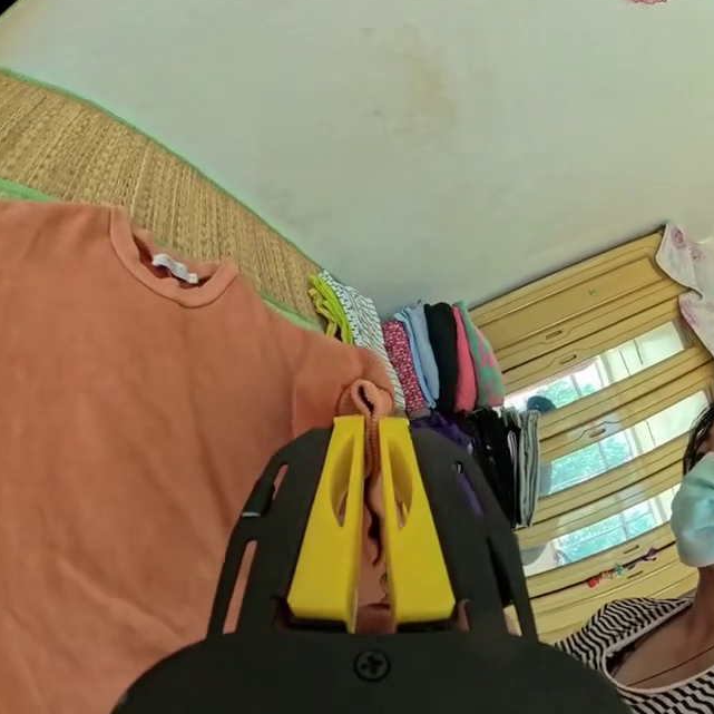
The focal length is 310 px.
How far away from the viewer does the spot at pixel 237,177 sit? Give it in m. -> Looks like 0.66 meters.
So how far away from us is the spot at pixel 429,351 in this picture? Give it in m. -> Close to 1.20 meters.
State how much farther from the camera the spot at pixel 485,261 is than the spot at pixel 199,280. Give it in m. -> It's 0.89 meters farther away.
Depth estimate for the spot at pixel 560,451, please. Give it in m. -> Depth: 1.37 meters.
